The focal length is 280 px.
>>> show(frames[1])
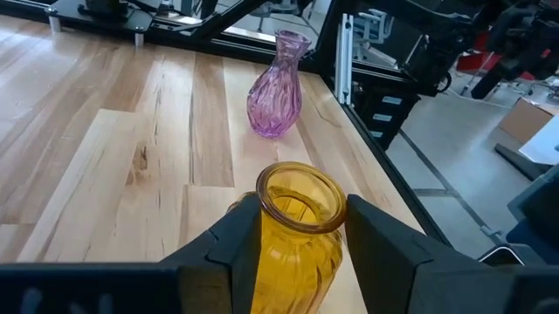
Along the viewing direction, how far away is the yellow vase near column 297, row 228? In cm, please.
9.6
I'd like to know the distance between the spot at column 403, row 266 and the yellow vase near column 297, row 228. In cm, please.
3.9
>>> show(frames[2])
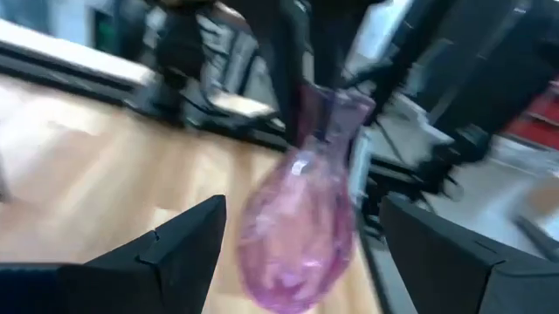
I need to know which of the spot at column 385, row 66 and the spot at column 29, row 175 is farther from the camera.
spot at column 385, row 66
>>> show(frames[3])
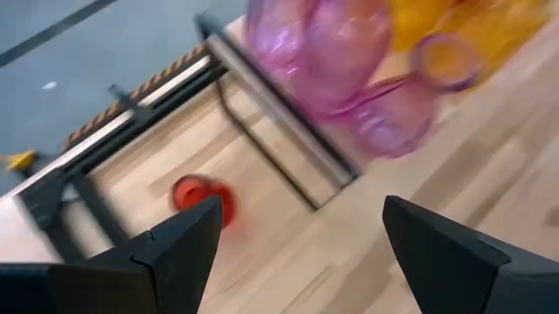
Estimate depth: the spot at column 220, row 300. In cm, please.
34.4
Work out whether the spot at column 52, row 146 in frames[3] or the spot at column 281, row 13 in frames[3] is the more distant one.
spot at column 52, row 146 in frames[3]
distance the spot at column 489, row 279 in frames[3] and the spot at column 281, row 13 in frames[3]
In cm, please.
20.8
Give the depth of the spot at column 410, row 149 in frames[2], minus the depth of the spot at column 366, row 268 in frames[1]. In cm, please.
298.4
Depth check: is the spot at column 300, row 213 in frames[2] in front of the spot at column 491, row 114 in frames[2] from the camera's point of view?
yep
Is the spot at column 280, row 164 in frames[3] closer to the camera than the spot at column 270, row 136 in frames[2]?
yep
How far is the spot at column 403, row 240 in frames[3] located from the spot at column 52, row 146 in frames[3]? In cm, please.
162.3
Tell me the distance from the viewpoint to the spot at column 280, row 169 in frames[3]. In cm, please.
39.6
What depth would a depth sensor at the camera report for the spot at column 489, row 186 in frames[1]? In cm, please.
218.7
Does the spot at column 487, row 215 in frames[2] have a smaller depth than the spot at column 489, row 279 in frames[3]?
nope
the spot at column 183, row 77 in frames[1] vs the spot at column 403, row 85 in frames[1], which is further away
spot at column 403, row 85 in frames[1]
